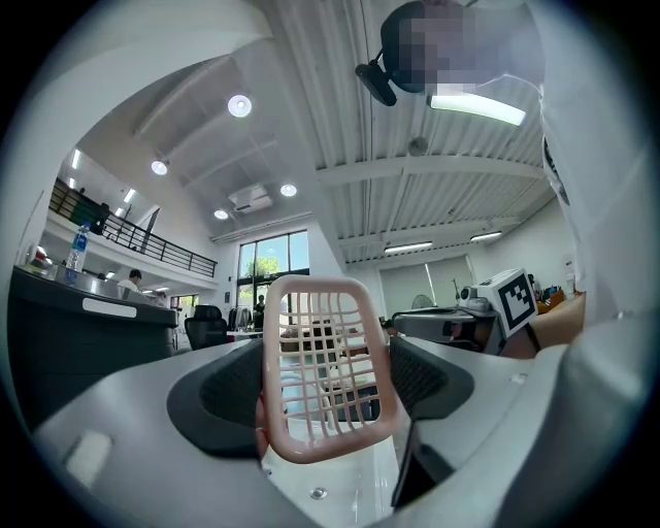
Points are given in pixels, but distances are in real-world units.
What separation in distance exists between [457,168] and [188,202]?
24.825 feet

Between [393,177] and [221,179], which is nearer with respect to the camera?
[393,177]

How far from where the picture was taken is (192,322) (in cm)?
120.7

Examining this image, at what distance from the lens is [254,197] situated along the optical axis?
492.4 cm

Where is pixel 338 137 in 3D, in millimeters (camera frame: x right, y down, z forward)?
(107, -1280, 1324)

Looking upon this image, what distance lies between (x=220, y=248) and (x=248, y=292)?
8.321 feet

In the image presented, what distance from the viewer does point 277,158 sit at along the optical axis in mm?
4066

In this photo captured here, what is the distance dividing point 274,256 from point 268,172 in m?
3.118

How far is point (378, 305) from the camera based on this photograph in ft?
15.666

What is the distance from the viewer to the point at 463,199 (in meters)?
2.257

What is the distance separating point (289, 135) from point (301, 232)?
5213 millimetres

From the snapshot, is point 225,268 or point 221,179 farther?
point 225,268

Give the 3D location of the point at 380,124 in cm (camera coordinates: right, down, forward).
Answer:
(49.8, -134.8, 116.3)

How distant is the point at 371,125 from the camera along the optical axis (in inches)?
45.96

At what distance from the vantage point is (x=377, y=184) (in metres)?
1.959

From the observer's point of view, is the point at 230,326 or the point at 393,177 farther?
the point at 230,326

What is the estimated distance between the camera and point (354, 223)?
9.443ft
